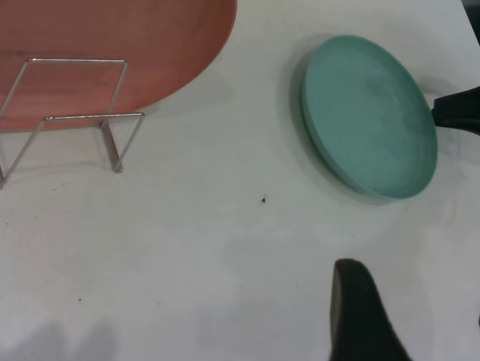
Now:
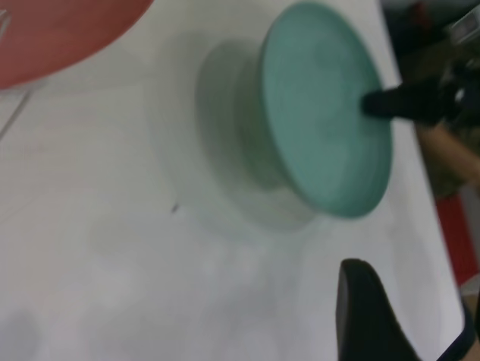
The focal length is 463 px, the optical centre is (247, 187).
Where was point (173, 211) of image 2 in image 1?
[261, 201]
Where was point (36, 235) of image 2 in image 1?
[156, 223]
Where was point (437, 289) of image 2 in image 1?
out of view
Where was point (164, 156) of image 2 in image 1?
[250, 157]
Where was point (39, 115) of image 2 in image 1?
[152, 132]
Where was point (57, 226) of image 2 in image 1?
[171, 215]
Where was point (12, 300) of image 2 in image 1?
[142, 270]
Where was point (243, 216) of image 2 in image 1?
[325, 203]
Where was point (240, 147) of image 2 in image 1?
[318, 143]
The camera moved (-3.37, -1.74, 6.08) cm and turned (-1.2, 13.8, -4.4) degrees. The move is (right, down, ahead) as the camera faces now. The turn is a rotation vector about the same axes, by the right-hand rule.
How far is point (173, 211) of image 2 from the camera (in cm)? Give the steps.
Same point in image 1: (261, 201)
Lens distortion: small
With the camera's turn undone = (261, 201) rotated by (1.2, -13.8, 4.4) degrees = (147, 188)
Shift in x = 147 - 173 = -26 px
Pixels from centre = 147 - 247 = -100 px
Depth = (focal length * move right - pixels from centre * move ahead) / shift = (463 * (-3.37) - (-100) * 6.08) / (-26) = (-1560.31 - (-608)) / (-26) = -952.31 / (-26) = 36.6 cm
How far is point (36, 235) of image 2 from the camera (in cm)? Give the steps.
Same point in image 1: (156, 223)
Lens distortion: small
With the camera's turn undone = (156, 223) rotated by (1.2, -13.8, 4.4) degrees = (30, 204)
Shift in y = 204 - 235 = -31 px
Pixels from centre = 204 - 187 = 17 px
Depth = (focal length * move down - pixels from centre * move ahead) / shift = (463 * (-1.74) - 17 * 6.08) / (-31) = (-805.62 - 103.36) / (-31) = -908.98 / (-31) = 29.3 cm
